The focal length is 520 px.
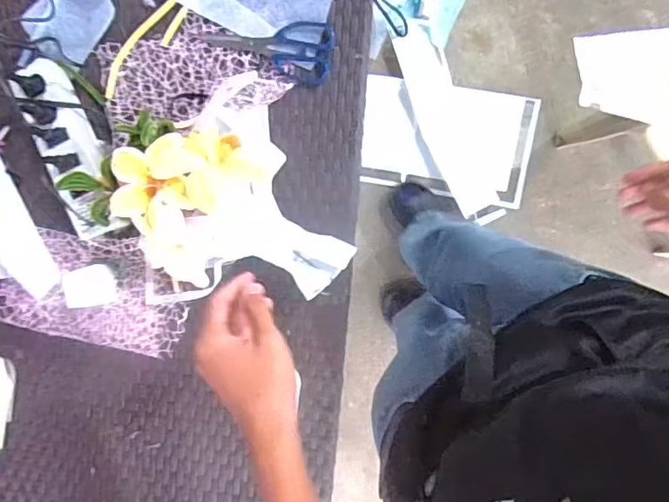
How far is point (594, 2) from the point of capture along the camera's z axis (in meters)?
1.558

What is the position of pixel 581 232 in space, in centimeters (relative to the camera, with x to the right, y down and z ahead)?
(67.1, -5.1, 140.2)

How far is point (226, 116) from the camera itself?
2.291ft

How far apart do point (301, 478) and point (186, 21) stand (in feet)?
2.135

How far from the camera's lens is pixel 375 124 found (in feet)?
5.059

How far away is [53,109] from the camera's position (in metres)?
0.735

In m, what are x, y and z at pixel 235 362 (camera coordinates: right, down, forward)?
(-0.078, 0.088, 0.408)

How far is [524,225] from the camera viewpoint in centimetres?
146.1

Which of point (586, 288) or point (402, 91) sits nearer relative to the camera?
point (586, 288)

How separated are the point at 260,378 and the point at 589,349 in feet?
0.860

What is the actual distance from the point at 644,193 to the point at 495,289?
177 mm

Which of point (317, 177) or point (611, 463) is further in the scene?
point (317, 177)

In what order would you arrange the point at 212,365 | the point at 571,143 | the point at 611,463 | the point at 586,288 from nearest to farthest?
the point at 611,463 → the point at 212,365 → the point at 586,288 → the point at 571,143

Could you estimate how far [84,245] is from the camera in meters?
0.717

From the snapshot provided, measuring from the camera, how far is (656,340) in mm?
409

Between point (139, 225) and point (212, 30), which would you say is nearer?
point (139, 225)

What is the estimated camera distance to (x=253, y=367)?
1.337ft

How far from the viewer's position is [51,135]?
0.723 m

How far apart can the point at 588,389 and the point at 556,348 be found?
0.295 ft

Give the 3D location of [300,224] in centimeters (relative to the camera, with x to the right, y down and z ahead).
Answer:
(-4.6, -3.6, 70.2)

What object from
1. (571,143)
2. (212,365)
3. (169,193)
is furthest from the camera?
(571,143)

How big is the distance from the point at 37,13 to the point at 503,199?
115.1 centimetres

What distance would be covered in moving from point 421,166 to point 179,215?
1.018m
